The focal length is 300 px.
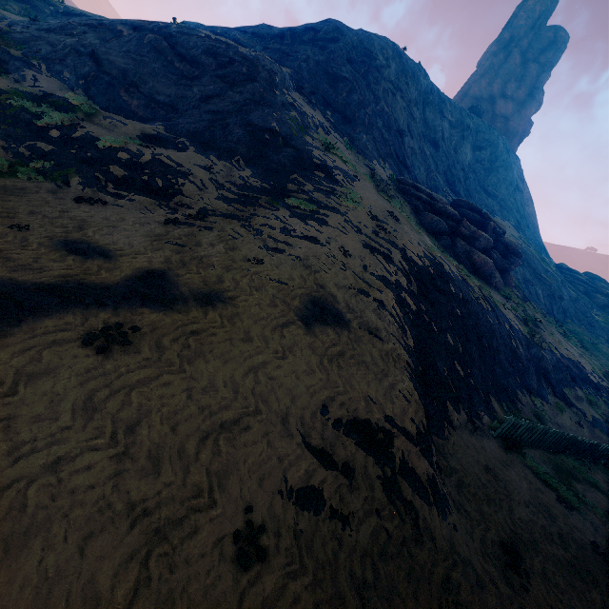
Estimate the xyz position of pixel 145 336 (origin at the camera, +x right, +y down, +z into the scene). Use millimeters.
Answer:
(-2752, 550, 5258)

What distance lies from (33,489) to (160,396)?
1.60 m

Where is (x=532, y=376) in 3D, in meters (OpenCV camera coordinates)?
(13.11, 4.13, 17.52)

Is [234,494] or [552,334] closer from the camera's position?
[234,494]

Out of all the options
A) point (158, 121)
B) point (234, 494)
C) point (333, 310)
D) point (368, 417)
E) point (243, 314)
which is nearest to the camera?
point (234, 494)

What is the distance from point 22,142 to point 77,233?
7693mm

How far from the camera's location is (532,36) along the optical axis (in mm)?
63750

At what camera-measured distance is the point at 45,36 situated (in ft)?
61.4

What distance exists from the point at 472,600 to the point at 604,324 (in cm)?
5309

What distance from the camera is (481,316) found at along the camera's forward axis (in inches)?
628

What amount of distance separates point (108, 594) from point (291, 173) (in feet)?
51.8

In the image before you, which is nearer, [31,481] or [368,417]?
[31,481]

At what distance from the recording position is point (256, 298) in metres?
7.31

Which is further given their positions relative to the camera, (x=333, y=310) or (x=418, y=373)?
(x=418, y=373)

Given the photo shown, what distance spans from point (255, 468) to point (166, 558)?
4.56 ft

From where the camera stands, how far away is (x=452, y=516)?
6.00 metres

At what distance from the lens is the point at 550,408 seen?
16.8 m

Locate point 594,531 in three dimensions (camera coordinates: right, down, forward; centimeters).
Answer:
(812, 636, 853)

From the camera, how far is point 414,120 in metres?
36.5

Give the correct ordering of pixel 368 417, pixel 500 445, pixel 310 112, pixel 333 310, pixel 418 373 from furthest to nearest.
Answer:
pixel 310 112 > pixel 500 445 > pixel 418 373 > pixel 333 310 > pixel 368 417

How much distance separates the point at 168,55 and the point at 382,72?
907 inches

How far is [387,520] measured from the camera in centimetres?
499

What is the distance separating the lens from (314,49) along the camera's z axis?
29.7 m
